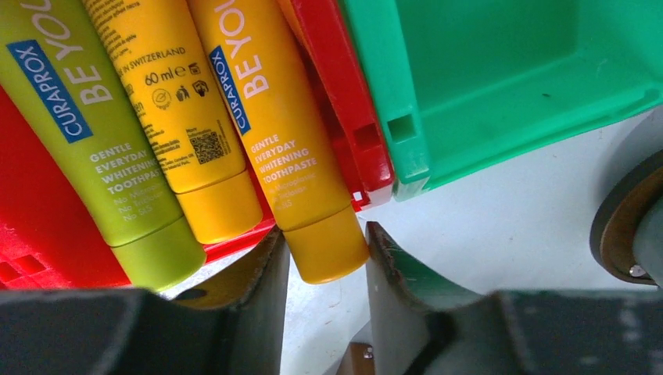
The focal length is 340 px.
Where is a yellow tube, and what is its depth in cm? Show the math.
Location: (145, 29)
Edge pixels: (142, 126), (217, 90)
Span in pixels = √((217 − 142)² + (126 − 90)²) = 83 px
Physical span ≈ 2.9 cm
Depth = focal length × physical span / span in pixels = 340 × 2.9 / 83 = 11.9 cm
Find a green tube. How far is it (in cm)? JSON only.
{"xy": [61, 83], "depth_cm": 10.7}
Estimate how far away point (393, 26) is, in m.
0.080
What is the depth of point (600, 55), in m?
0.148
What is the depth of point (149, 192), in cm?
12.3
